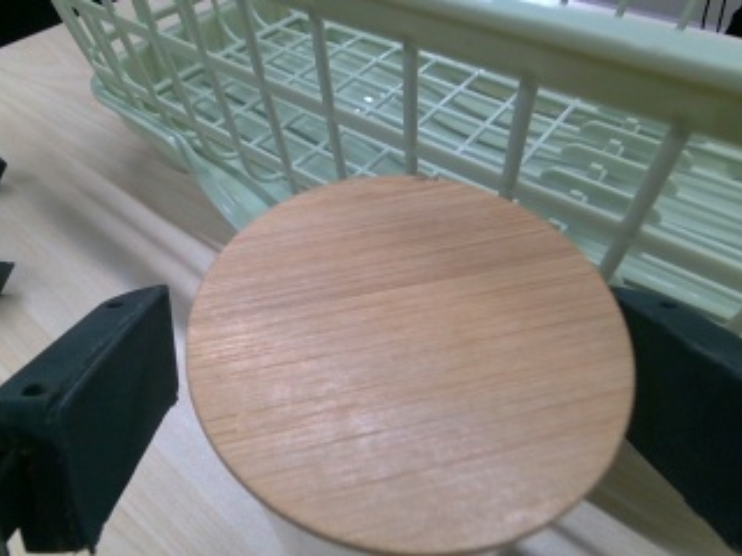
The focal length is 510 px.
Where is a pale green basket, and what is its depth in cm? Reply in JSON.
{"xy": [566, 70], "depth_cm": 9.3}
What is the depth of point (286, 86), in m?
0.165
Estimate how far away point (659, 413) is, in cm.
7.7
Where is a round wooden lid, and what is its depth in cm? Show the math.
Position in the image: (409, 357)
Edges: (186, 366), (634, 366)
Apparent size = 634 − 186 = 448 px
Real size ≈ 5.9 cm
Depth = focal length × real size ÷ apparent size = 510 × 5.9 ÷ 448 = 6.7 cm
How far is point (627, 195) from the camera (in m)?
0.221
